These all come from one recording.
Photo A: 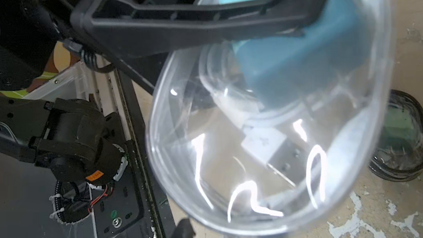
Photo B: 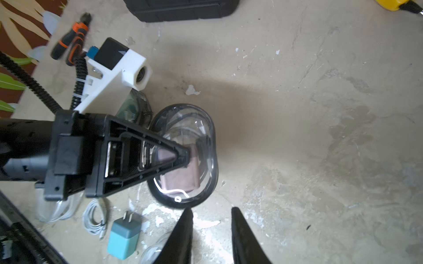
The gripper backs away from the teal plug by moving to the right.
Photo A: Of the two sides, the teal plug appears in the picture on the right.
